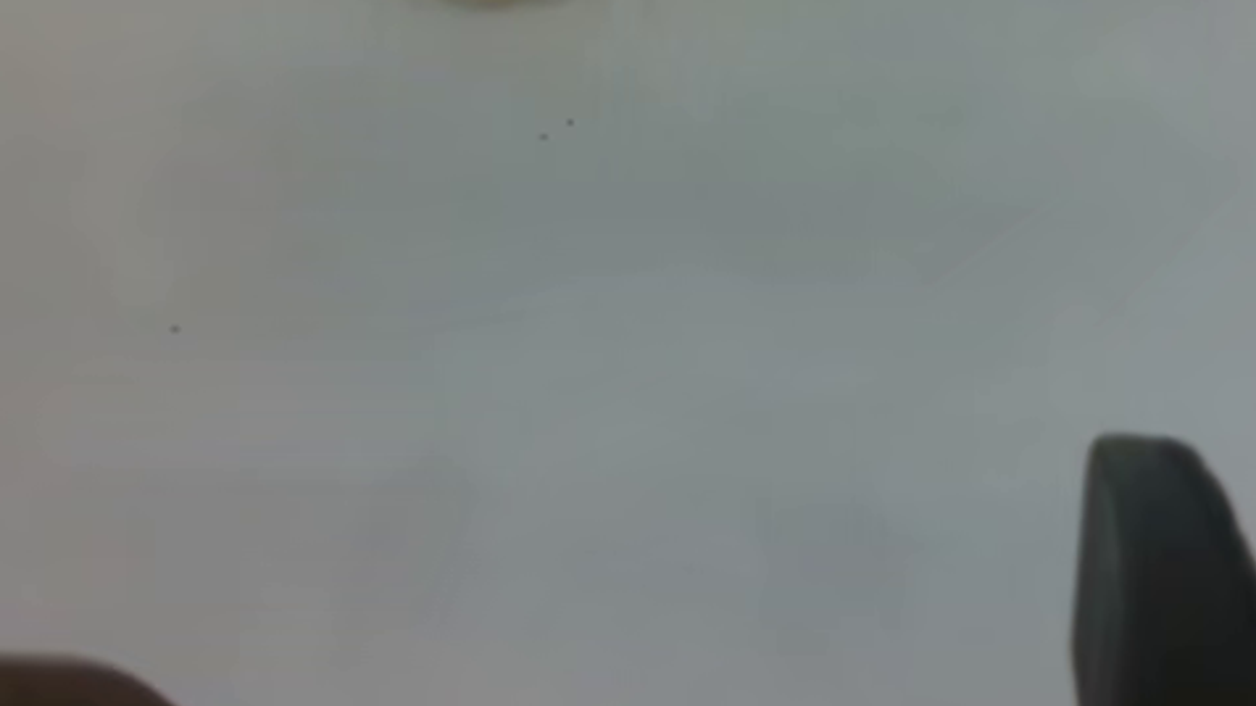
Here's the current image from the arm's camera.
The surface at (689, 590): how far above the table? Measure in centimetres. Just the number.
0.0
